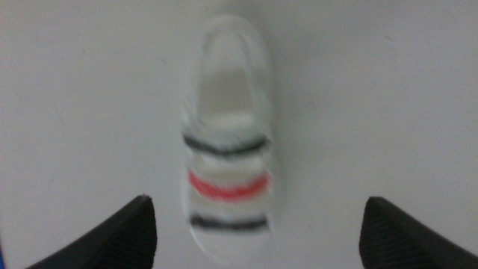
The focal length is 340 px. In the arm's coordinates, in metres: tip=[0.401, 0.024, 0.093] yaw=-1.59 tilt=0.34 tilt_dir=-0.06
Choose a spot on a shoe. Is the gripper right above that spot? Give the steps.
Shoe: pixel (229, 226)
Spot straight below the gripper: (247, 192)
Gap right in the picture ≈ -0.011 m
Gap up in the picture ≈ -0.018 m
Picture right, in the arm's axes = (cos(yaw), sin(yaw)) = (cos(-1.59), sin(-1.59)) = (-0.019, -1.000)
Picture up, in the arm's axes = (-sin(yaw), cos(yaw)) = (1.000, -0.019)
Move = gap right · picture right + gap up · picture up = -0.011 · (-0.019, -1.000) + (-0.018) · (1.000, -0.019) = (-0.018, 0.011) m
Goal = tip + move = (0.401, 0.024) + (-0.018, 0.011) = (0.383, 0.035) m
Distance to move = √((-0.018)² + 0.011²) = 0.021 m
Lined up (within 0.02 m)? 0.021 ≥ 0.02, so no
